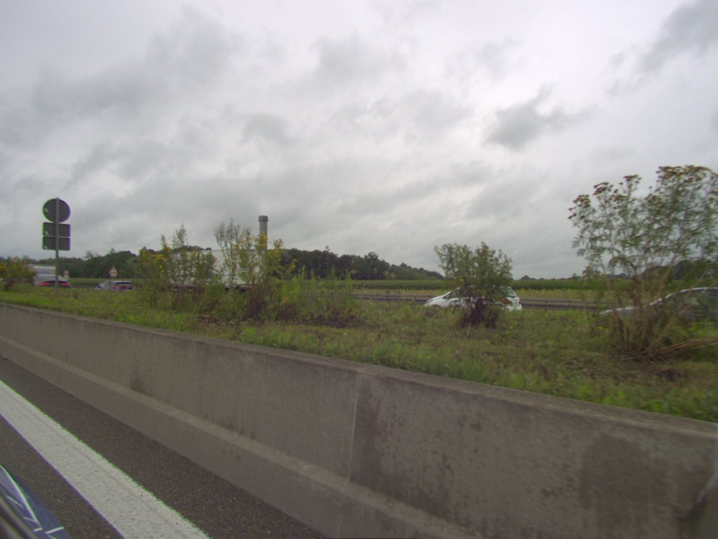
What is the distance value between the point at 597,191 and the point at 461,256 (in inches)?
63.1

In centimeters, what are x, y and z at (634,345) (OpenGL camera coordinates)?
(198, -53, -315)

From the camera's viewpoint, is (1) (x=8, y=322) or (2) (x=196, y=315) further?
(1) (x=8, y=322)

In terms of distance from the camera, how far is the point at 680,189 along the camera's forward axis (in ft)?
10.7

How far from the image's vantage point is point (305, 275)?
6167 mm

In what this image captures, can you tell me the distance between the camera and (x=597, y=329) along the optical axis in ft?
13.2

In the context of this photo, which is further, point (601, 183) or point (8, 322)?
point (8, 322)

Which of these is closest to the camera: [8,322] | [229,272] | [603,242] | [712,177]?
[712,177]

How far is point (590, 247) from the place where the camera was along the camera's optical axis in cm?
358

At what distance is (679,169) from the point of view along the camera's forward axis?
10.5 ft

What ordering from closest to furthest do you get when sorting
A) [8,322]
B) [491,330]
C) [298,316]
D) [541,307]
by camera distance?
[491,330] → [298,316] → [8,322] → [541,307]

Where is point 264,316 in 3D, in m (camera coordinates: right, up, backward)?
(-1.31, -0.64, -6.34)

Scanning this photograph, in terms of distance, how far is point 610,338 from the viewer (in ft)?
11.5

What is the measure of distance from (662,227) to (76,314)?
25.3ft

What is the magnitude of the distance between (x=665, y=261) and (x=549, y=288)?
8156 centimetres

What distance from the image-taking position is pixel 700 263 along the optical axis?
3149mm

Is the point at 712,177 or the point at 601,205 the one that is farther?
the point at 601,205

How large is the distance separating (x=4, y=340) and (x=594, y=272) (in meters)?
10.1

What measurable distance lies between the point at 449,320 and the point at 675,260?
9.57ft

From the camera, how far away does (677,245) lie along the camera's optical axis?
3.25 metres

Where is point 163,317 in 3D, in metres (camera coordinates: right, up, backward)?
(-2.87, -0.69, -6.67)

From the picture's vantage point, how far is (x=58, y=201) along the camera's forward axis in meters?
14.5

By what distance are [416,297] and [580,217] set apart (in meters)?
2.18
